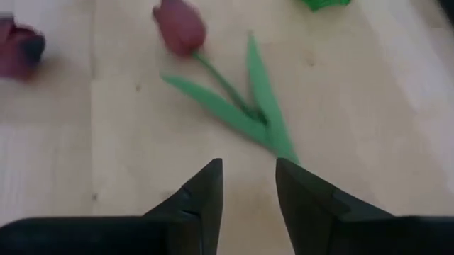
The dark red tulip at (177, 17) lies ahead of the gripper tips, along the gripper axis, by 8.4 cm.
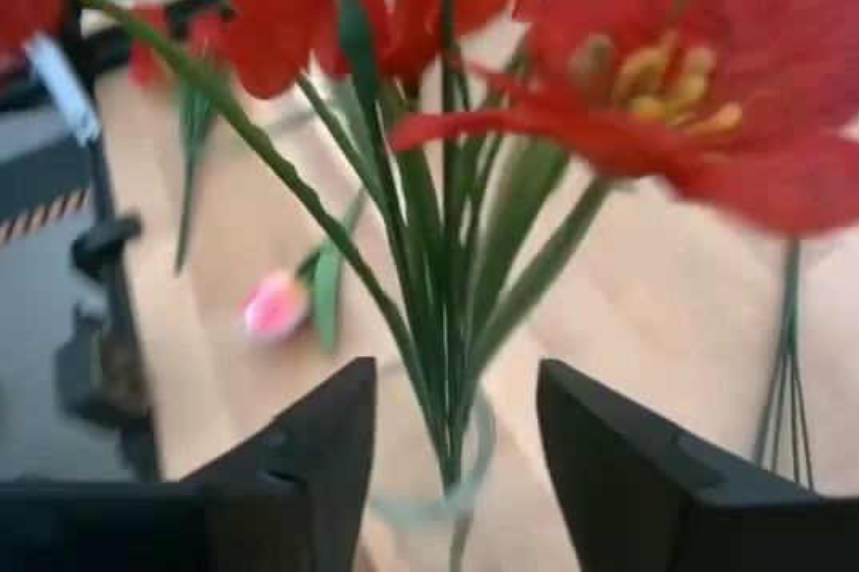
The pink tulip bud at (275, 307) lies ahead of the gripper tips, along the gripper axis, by 19.6 cm.
